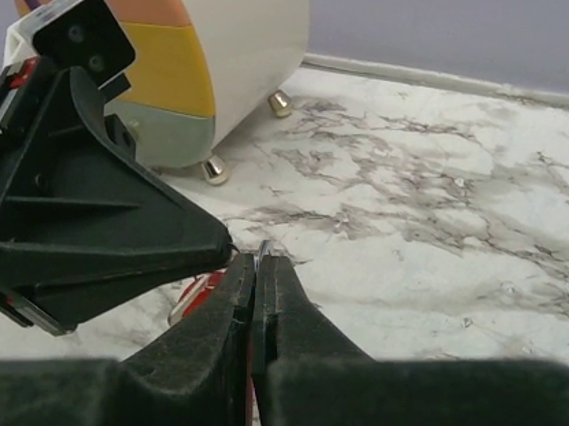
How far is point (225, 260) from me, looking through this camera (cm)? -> 17.6 cm.
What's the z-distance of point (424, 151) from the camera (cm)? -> About 52.6 cm.
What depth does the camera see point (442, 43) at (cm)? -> Roughly 61.4 cm.
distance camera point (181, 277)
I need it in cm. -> Looks like 18.4 cm.
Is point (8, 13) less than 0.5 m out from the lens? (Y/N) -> N
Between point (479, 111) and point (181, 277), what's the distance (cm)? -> About 46.3 cm apart.
